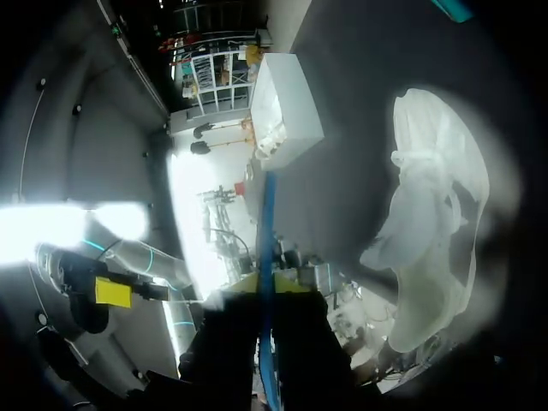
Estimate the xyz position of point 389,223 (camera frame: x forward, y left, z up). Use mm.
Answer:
(128, -103, -13)

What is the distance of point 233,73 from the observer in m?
3.139

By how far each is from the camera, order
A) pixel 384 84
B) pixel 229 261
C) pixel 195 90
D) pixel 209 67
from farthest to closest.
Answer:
pixel 195 90
pixel 209 67
pixel 229 261
pixel 384 84

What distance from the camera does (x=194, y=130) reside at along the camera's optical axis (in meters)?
4.317

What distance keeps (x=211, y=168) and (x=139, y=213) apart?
2.176m

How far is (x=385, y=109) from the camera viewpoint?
0.667 feet

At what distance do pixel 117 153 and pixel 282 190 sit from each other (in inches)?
126.48

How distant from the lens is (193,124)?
440.3 cm

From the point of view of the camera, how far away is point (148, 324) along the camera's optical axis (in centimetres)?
224.8

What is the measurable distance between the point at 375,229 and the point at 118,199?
3.499 meters

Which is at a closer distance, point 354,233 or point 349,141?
point 349,141

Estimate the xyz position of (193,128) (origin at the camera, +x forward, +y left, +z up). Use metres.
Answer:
(4.408, 2.065, 2.223)

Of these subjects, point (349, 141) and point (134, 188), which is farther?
point (134, 188)

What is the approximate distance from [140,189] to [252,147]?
3.050 m

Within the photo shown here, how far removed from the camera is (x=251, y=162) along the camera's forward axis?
1.803 meters

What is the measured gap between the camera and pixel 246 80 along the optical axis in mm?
3419

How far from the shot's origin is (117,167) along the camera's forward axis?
2326 millimetres

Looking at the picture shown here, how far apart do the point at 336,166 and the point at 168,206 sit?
187.26 inches

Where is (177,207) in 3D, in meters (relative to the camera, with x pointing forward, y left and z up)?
(4.305, 2.348, 0.001)

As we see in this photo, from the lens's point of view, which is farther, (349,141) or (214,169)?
(214,169)

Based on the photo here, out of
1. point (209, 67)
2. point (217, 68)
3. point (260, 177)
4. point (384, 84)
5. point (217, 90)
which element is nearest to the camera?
point (384, 84)

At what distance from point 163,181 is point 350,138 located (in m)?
4.916

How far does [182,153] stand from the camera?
14.497 ft
